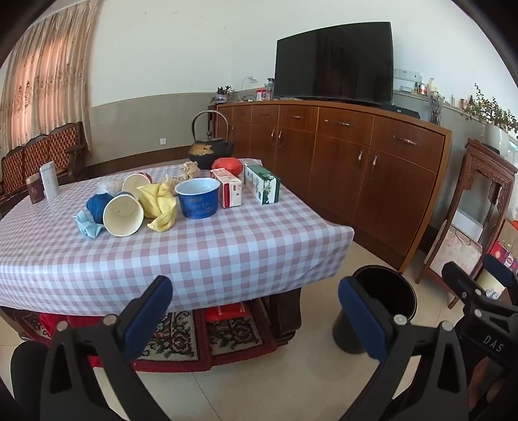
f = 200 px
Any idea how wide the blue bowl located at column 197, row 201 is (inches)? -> 2.8 inches or so.
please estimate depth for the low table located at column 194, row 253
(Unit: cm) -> Around 26.6 centimetres.
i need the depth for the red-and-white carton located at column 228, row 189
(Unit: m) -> Maybe 0.358 metres.
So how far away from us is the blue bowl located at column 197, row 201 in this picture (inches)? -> Approximately 12.6 inches.
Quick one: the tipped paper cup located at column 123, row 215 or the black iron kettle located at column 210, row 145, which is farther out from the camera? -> It's the black iron kettle.
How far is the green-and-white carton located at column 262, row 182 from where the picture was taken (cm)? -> Somewhere near 37.8 centimetres.
